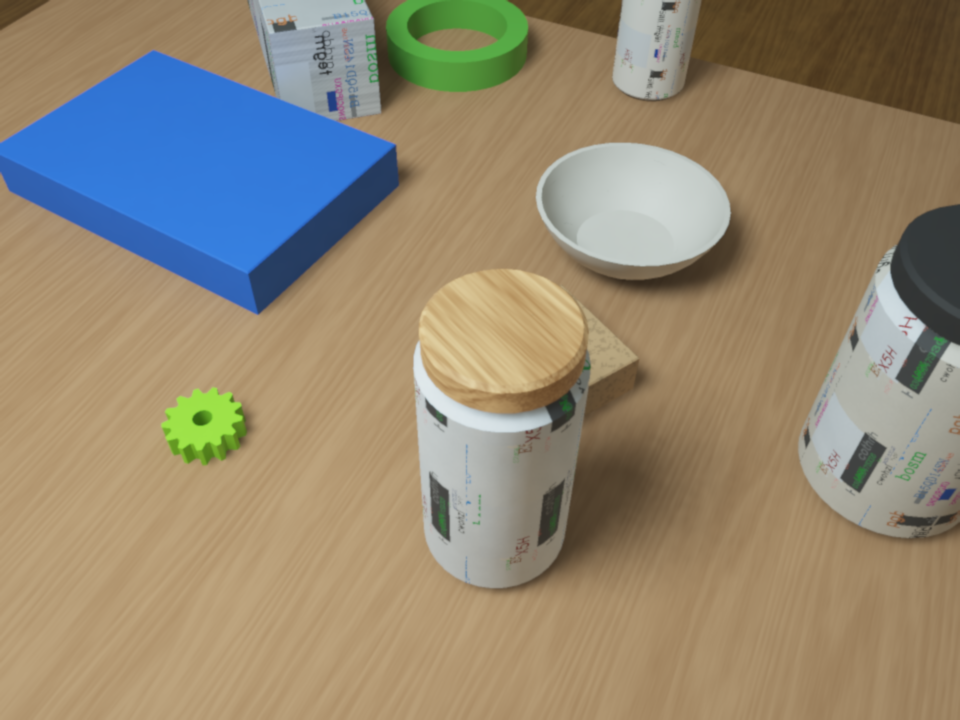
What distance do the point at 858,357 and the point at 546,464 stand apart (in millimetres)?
147

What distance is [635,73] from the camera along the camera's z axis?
0.644 m

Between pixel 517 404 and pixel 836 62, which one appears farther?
pixel 836 62

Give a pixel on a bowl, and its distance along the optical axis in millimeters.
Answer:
[632, 209], 572 millimeters

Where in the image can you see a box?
(202, 176)

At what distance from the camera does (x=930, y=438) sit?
0.366 meters

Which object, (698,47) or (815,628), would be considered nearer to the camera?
(815,628)

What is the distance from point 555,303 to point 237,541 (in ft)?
0.647

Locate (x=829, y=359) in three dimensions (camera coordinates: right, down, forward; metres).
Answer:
(0.192, 0.000, 0.497)

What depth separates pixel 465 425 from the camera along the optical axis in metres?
0.314

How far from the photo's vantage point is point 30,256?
0.544 m

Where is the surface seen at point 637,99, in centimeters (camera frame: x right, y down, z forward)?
(11.5, -19.1, 66.2)

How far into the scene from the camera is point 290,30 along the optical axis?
581 mm

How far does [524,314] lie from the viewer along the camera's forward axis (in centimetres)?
32.1

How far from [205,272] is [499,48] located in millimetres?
288

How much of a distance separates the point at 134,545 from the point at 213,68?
1.339 ft

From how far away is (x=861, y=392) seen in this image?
14.99 inches

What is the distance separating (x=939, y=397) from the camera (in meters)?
0.350

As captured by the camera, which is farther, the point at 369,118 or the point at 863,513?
the point at 369,118
